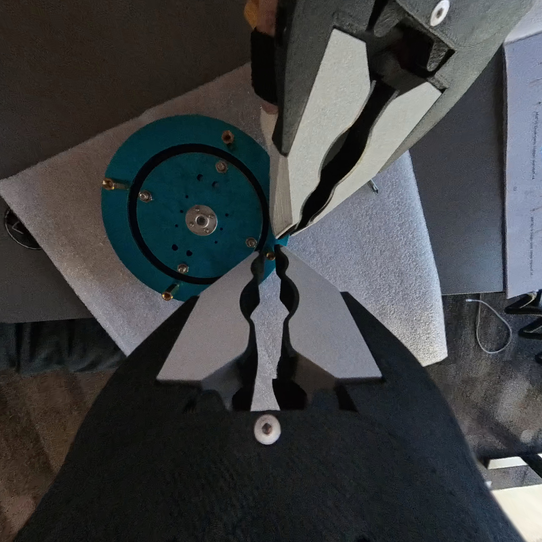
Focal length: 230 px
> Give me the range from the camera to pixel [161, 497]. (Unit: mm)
41 millimeters
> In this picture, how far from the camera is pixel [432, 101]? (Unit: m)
0.101 meters
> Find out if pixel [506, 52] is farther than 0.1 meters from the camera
yes
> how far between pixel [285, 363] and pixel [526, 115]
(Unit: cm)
26.6 centimeters
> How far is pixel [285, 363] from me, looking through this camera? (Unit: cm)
7.4 centimeters
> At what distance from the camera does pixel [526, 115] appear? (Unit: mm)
177 millimeters
